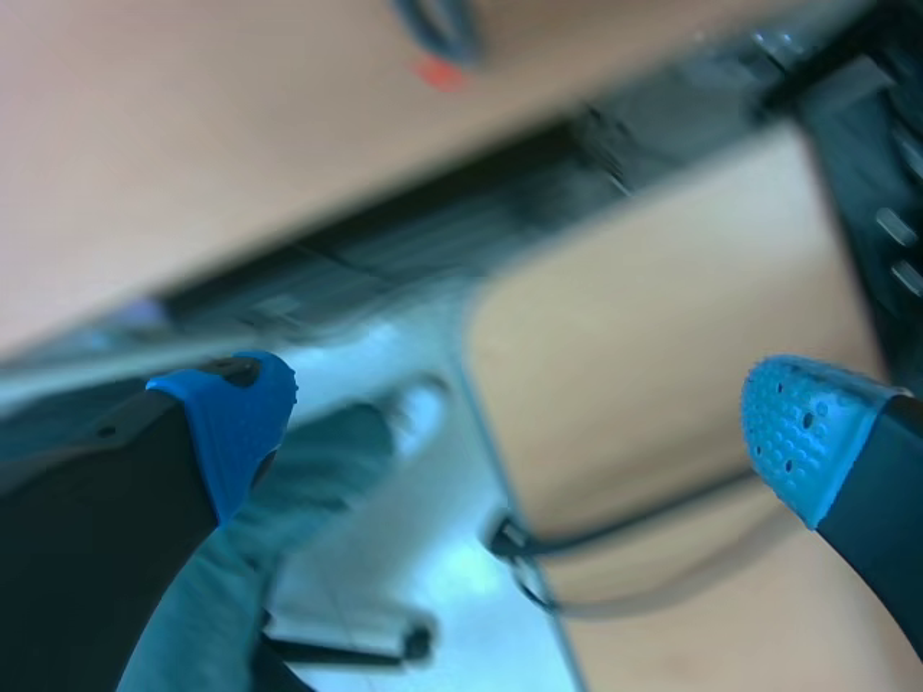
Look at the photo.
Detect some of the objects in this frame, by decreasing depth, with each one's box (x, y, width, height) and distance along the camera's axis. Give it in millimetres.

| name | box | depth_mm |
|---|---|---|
| white shoe | [378, 375, 71, 91] | 1104 |
| black cable | [487, 469, 270, 90] | 394 |
| red object | [415, 58, 52, 34] | 372 |

